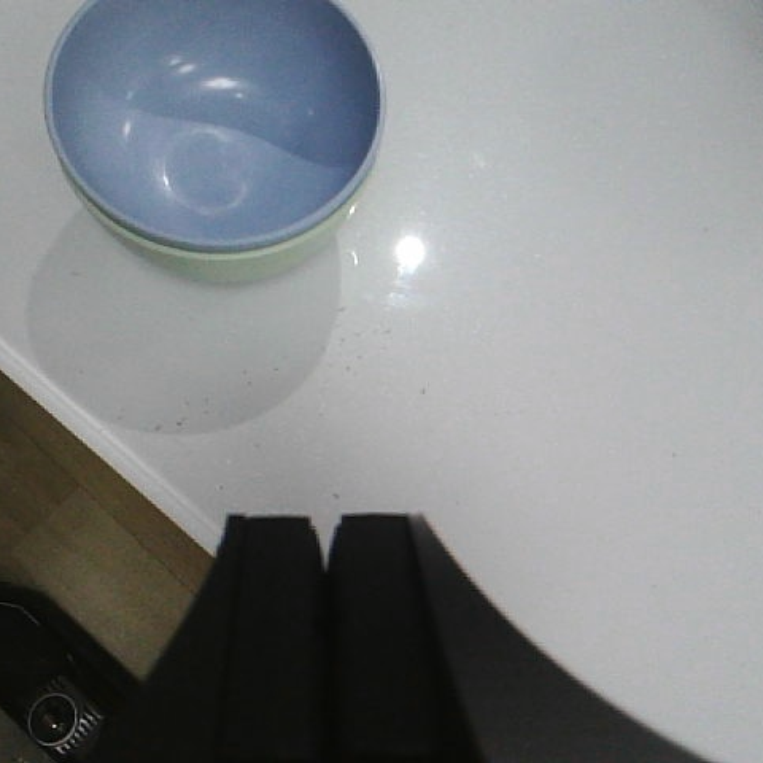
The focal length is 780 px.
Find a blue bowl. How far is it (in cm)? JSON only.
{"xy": [215, 126], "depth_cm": 37.4}
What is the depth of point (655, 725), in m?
0.296
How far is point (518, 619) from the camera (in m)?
0.308
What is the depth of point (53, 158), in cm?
38.5
